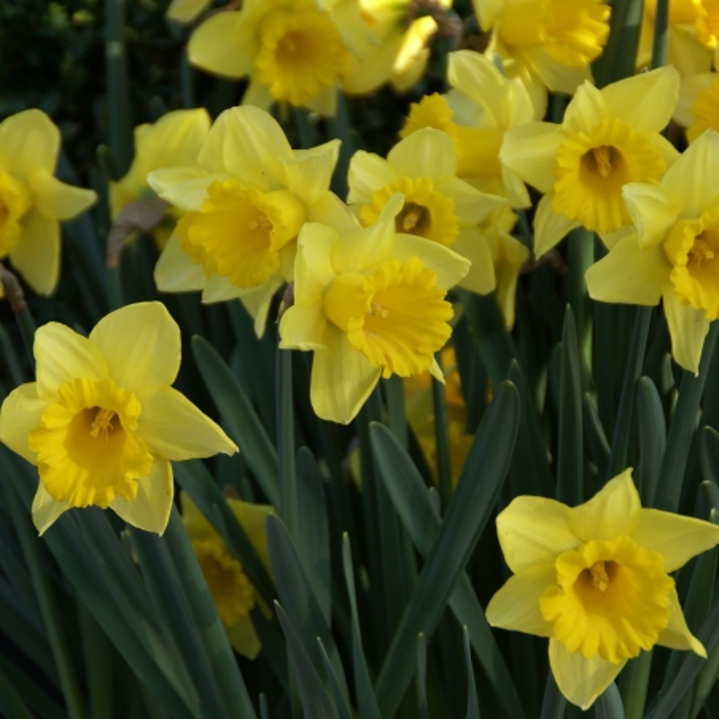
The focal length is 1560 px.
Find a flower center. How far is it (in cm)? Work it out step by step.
Pixel: (81, 447)
Edges: (89, 505), (91, 380)
Span in pixels = sqrt((91 - 89)^2 + (505 - 380)^2) = 125 px
True span: about 4.7 cm
Distance from the camera = focal length * true span / span in pixels = 1560 * 4.7 / 125 = 58.7 cm
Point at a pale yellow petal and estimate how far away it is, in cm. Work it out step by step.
Pixel: (178, 427)
Edges: (137, 398), (233, 454)
Span in pixels = sqrt((233 - 137)^2 + (454 - 398)^2) = 111 px
True span: about 4.2 cm
Distance from the camera = focal length * true span / span in pixels = 1560 * 4.2 / 111 = 59.0 cm
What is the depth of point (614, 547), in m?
0.606
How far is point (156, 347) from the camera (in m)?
0.590
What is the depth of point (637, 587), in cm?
61.2
